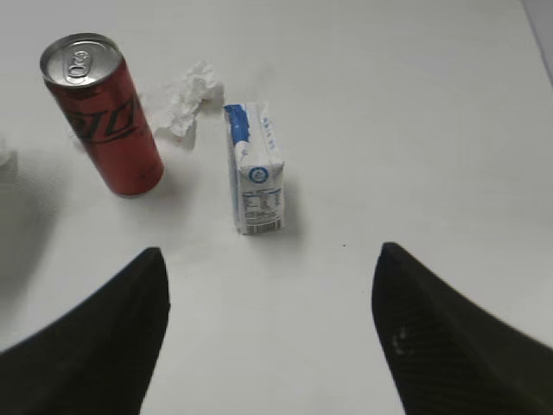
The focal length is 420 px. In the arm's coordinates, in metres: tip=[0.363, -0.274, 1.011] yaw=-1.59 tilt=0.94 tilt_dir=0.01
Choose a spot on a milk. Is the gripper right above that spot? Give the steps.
Milk: pixel (255, 169)
Spot straight below the gripper: (282, 375)
Gap right in the picture ≈ -0.015 m
Gap up in the picture ≈ 0.123 m
Picture right, in the arm's axes = (cos(yaw), sin(yaw)) = (cos(-1.59), sin(-1.59)) = (-0.019, -1.000)
Picture up, in the arm's axes = (-sin(yaw), cos(yaw)) = (1.000, -0.019)
Move = gap right × picture right + gap up × picture up = -0.015 × (-0.019, -1.000) + 0.123 × (1.000, -0.019) = (0.123, 0.013) m
Target = tip + move = (0.363, -0.274) + (0.123, 0.013) = (0.486, -0.261) m
Distance to move = √(0.123² + 0.013²) = 0.124 m
Lined up (within 0.02 m)? 0.124 ≥ 0.02, so no
